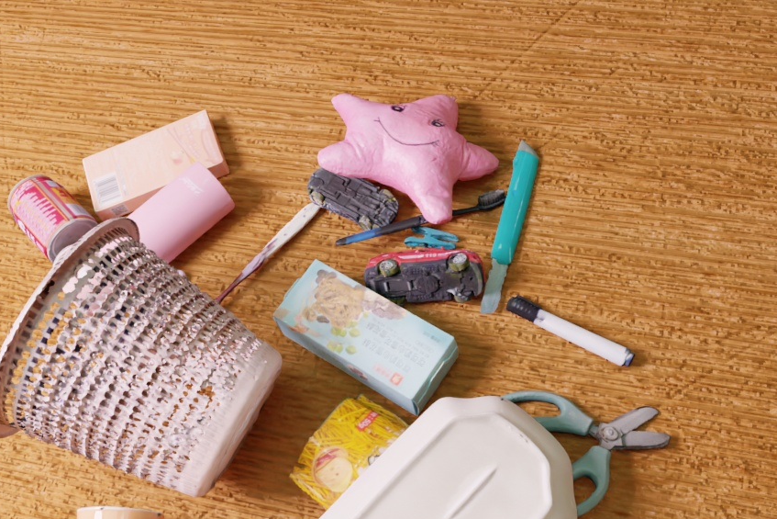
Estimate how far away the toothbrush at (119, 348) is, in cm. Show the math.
Edge pixels: (119, 263), (119, 420)
Physical span parallel to the image plane ≈ 16.5 cm
Span in the image = 420 - 263 = 157 px
Focal length ≈ 840 px
Depth = focal length * physical span / span in the image = 840 * 16.5 / 157 = 88.3 cm
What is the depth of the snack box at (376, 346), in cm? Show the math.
Edge pixels: (289, 288), (442, 380)
Physical span parallel to the image plane ≈ 17.5 cm
Span in the image = sqrt((442 - 289)^2 + (380 - 288)^2) = 179 px
Depth = focal length * physical span / span in the image = 840 * 17.5 / 179 = 82.1 cm
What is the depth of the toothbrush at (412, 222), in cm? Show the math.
Edge pixels: (338, 245), (506, 193)
Physical span parallel to the image plane ≈ 18.2 cm
Span in the image = sqrt((506 - 338)^2 + (245 - 193)^2) = 176 px
Depth = focal length * physical span / span in the image = 840 * 18.2 / 176 = 86.9 cm
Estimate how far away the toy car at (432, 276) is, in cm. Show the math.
Edge pixels: (363, 276), (484, 274)
Physical span parallel to the image plane ≈ 12.1 cm
Span in the image = sqrt((484 - 363)^2 + (276 - 274)^2) = 121 px
Depth = focal length * physical span / span in the image = 840 * 12.1 / 121 = 84.0 cm
